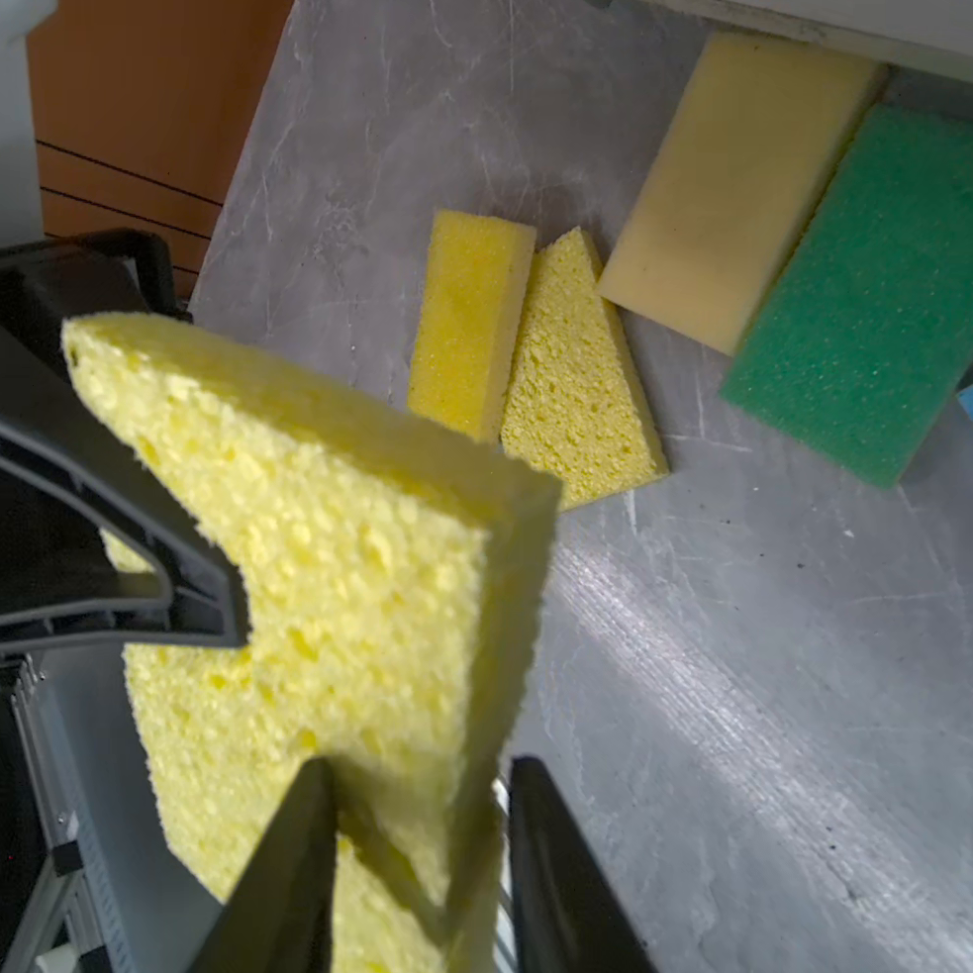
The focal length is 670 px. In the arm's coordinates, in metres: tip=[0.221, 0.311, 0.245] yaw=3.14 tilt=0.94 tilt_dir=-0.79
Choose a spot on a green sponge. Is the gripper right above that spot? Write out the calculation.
Green sponge: at (947, 204)
Going straight down, the gripper lands at: (412, 792)
Error right in the picture ≈ 0.053 m
Error up in the picture ≈ 0.134 m
Picture right, in the arm's axes = (cos(yaw), sin(yaw)) = (cos(3.14), sin(3.14)) = (-1.000, 0.002)
Picture up, in the arm's axes = (-sin(yaw), cos(yaw)) = (-0.002, -1.000)
Move = error right * picture right + error up * picture up = 0.053 * (-1.000, 0.002) + 0.134 * (-0.002, -1.000) = (-0.053, -0.134) m
Target = tip + move = (0.221, 0.311) + (-0.053, -0.134) = (0.168, 0.177) m
Distance to move = sqrt((-0.053)^2 + (-0.134)^2) = 0.144 m
Lined up (within 0.02 m)? 0.144 >= 0.02, so no
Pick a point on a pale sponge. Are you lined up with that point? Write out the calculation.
Pale sponge: at (379, 526)
Going straight down, the gripper lands at: (412, 792)
Error right in the picture ≈ 0.017 m, ignoring height (the point only appears left of the landing spot because of the viewpoint)
Error up in the picture ≈ 0.035 m
Picture right, in the arm's axes = (cos(yaw), sin(yaw)) = (cos(3.14), sin(3.14)) = (-1.000, 0.002)
Picture up, in the arm's axes = (-sin(yaw), cos(yaw)) = (-0.002, -1.000)
Move = error right * picture right + error up * picture up = 0.017 * (-1.000, 0.002) + 0.035 * (-0.002, -1.000) = (-0.017, -0.035) m
Target = tip + move = (0.221, 0.311) + (-0.017, -0.035) = (0.204, 0.276) m
Distance to move = sqrt((-0.017)^2 + (-0.035)^2) = 0.039 m
Lined up (within 0.02 m)? 0.039 >= 0.02, so no
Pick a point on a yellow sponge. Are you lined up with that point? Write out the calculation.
Yellow sponge: at (577, 423)
Going straight down, the gripper lands at: (412, 792)
Error right in the picture ≈ -0.096 m, ignoring height (the point only appears right of the landing spot because of the viewpoint)
Error up in the picture ≈ 0.079 m
Picture right, in the arm's axes = (cos(yaw), sin(yaw)) = (cos(3.14), sin(3.14)) = (-1.000, 0.002)
Picture up, in the arm's axes = (-sin(yaw), cos(yaw)) = (-0.002, -1.000)
Move = error right * picture right + error up * picture up = -0.096 * (-1.000, 0.002) + 0.079 * (-0.002, -1.000) = (0.096, -0.079) m
Target = tip + move = (0.221, 0.311) + (0.096, -0.079) = (0.317, 0.232) m
Distance to move = sqrt(0.096^2 + (-0.079)^2) = 0.124 m
Lined up (within 0.02 m)? 0.124 >= 0.02, so no
